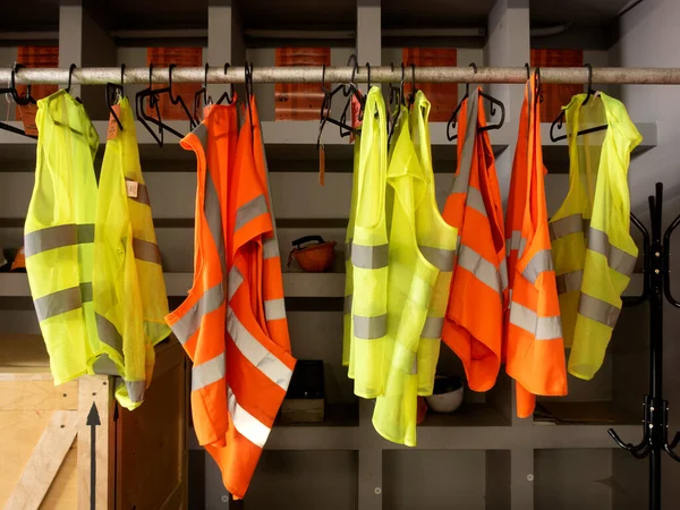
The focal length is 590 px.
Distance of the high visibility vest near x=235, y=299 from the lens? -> 118.3 cm.
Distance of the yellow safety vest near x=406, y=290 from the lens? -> 117.1 cm.
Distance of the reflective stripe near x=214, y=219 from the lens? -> 114.8 cm.
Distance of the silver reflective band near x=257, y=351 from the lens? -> 118.0 cm.
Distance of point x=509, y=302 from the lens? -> 122.8 cm.
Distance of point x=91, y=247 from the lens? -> 121.1 cm.
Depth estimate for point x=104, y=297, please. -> 118.9 cm.
